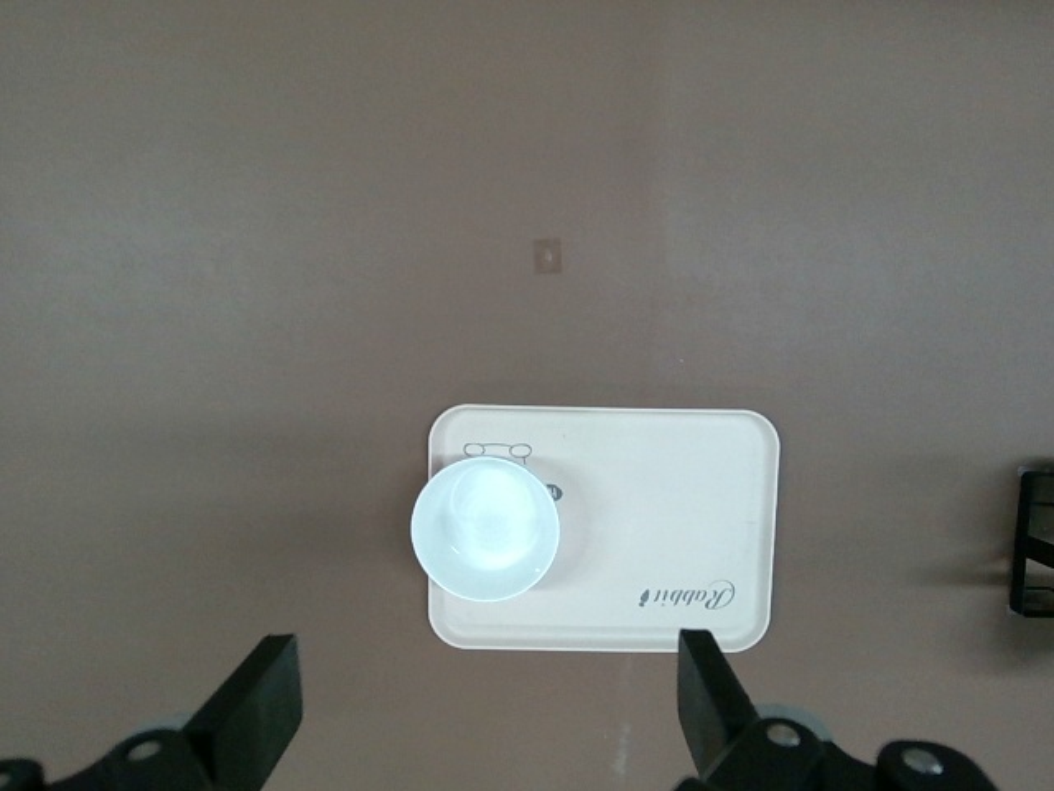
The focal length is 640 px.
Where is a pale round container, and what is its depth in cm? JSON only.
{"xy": [485, 523], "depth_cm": 55.2}
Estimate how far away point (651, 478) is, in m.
0.564
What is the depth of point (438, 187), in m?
0.542
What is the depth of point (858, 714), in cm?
58.6
